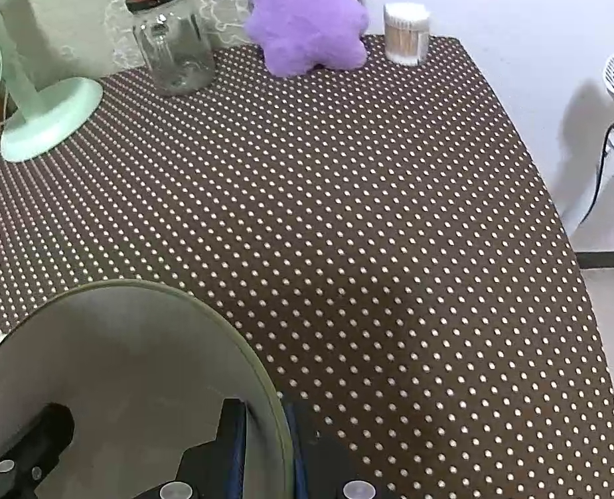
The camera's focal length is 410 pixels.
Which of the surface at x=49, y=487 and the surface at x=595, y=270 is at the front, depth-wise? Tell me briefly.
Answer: Pretty sure it's the surface at x=49, y=487.
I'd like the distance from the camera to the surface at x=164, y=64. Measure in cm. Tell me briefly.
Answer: 40.8 centimeters, roughly.
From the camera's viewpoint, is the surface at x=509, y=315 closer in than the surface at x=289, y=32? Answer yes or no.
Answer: Yes
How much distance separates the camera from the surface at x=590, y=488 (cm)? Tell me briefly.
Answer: It's roughly 19.9 centimeters from the lens.
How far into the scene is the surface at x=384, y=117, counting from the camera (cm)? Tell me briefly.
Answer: Depth: 40.5 centimeters.
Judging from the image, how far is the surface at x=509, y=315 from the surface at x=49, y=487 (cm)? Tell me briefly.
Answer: Straight line: 30.1 centimeters.
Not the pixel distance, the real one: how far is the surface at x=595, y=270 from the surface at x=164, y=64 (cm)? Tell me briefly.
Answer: Estimated: 129.8 centimeters.
